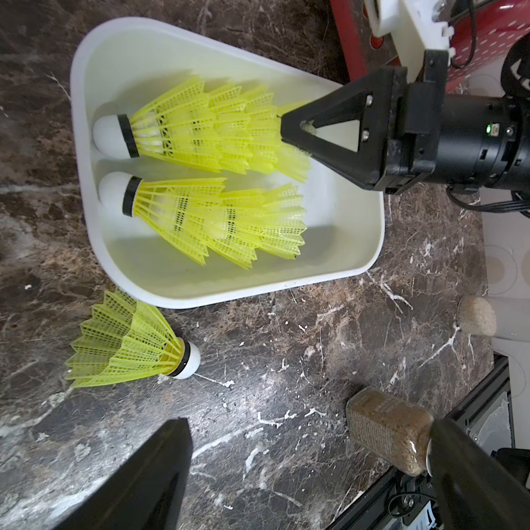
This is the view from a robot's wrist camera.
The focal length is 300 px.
> After going 10 cm forward, am I still short of the spice jar at (x=388, y=424)? Return a boolean.
true
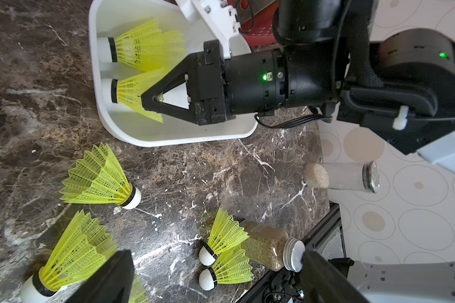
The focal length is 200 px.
> After going 35 cm forward, am I still short of the shuttlecock at (x=227, y=236)? Return a boolean.
false
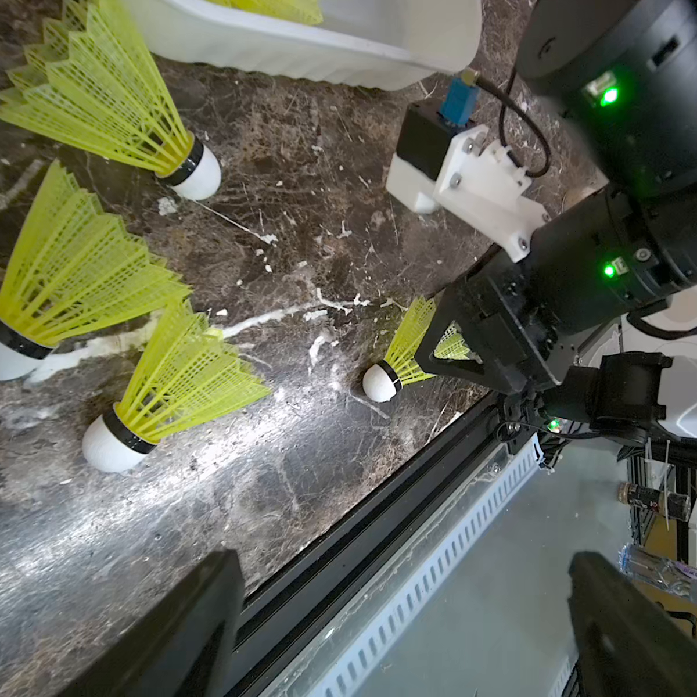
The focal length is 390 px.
> After going 43 cm forward, am I still short of the white storage box at (x=387, y=59)? Return a boolean.
false
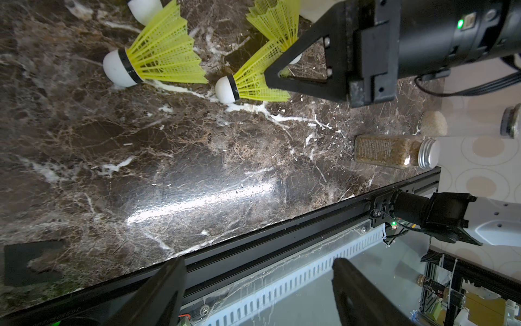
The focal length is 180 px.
> After going 10 cm forward, am I still short of the spice jar at (x=399, y=152)? Return a boolean.
true
